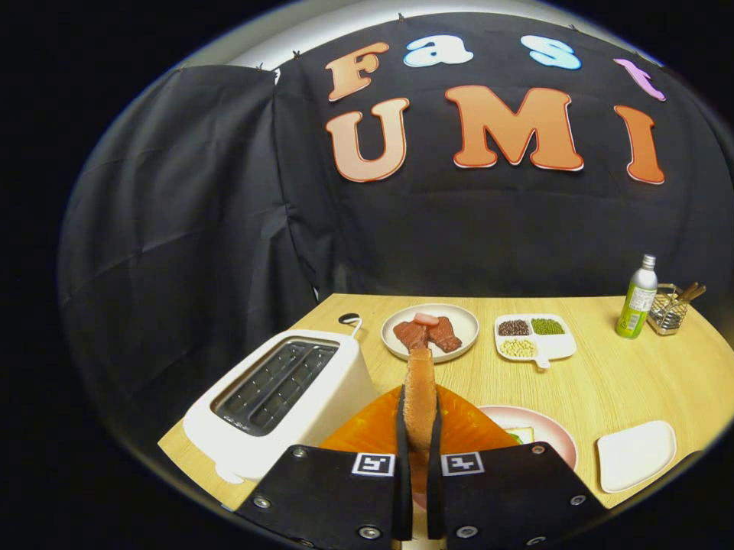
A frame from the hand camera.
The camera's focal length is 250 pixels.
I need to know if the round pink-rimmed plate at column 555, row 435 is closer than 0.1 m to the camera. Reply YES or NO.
NO.
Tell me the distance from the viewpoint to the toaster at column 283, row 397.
0.188 m.
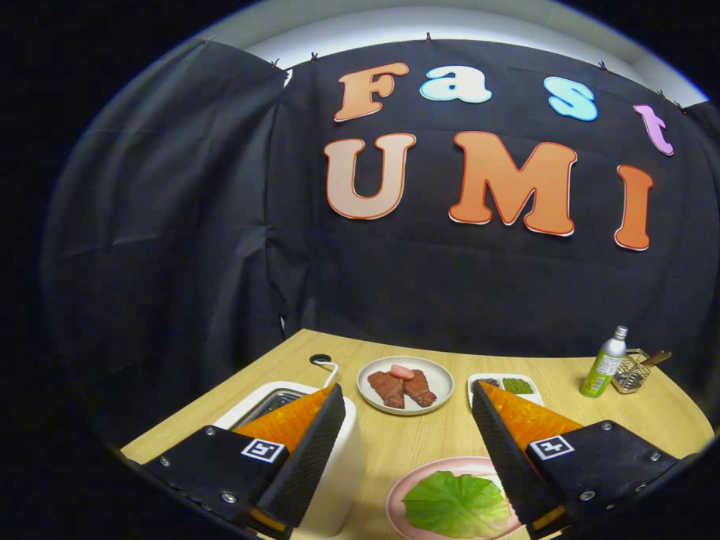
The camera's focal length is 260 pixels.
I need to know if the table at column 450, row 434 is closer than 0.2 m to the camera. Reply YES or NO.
NO.
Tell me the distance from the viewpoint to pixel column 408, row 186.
0.729 m.
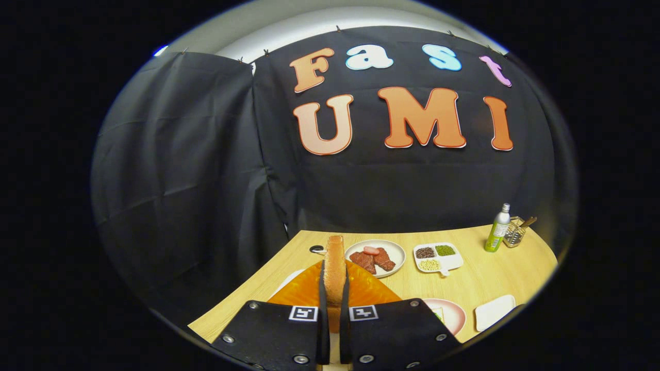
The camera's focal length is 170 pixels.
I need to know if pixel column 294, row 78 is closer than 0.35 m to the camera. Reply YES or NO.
NO.
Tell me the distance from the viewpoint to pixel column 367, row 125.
0.691 m.
